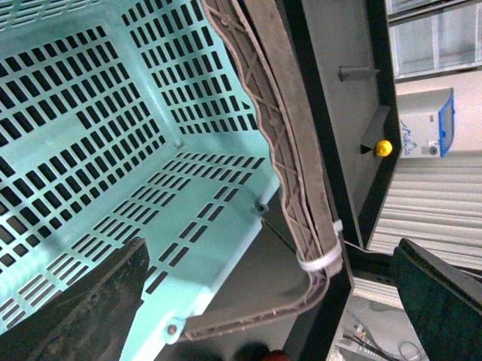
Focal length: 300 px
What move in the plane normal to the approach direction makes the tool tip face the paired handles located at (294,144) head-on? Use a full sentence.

For the TCP to aim directly at the paired handles located at (294,144), the required in-plane correction is 1.5 centimeters to the right and 1.7 centimeters up.

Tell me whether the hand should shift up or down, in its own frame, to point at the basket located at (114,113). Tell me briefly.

The gripper should go down.

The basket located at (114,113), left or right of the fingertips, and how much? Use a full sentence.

Taken left-right from the claw, the basket located at (114,113) is located 16.6 centimeters to the left.

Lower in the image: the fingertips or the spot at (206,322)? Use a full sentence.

The spot at (206,322) is lower in the image.

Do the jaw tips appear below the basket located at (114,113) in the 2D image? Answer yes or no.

Yes.

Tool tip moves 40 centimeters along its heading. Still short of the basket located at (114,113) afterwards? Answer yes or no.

No

